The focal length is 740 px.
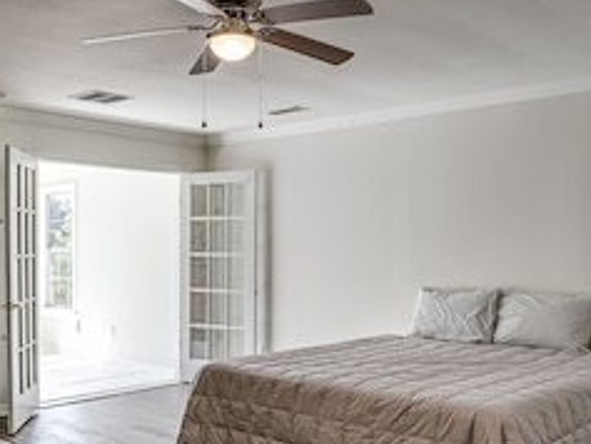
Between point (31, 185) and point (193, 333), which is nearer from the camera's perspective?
point (31, 185)

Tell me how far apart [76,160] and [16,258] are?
131 centimetres

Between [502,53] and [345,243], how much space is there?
8.03 ft

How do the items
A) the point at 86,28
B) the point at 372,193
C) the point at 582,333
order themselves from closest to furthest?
the point at 86,28 < the point at 582,333 < the point at 372,193

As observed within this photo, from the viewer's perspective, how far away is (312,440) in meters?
3.61

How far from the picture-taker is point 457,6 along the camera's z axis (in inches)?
140

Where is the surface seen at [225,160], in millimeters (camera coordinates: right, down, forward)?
(-731, -608, 7430)

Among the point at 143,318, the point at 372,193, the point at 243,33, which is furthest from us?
the point at 143,318

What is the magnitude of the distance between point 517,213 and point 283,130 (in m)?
2.33

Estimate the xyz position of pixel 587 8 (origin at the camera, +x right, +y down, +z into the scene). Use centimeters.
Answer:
(136, -100, 365)

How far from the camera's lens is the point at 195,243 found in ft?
23.7

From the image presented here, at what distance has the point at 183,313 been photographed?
7190 millimetres

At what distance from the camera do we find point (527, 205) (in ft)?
17.7

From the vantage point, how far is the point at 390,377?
12.5 ft

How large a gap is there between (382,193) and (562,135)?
4.90 ft

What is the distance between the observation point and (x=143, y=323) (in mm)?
8240

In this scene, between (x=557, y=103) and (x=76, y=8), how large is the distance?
3.38m

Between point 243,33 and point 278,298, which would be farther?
point 278,298

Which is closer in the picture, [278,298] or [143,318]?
[278,298]

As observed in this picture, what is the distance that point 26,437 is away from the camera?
5.04 meters

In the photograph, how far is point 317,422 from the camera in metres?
3.60

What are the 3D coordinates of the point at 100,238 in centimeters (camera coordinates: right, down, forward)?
(-240, 21, 882)

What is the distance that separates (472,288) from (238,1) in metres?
3.31
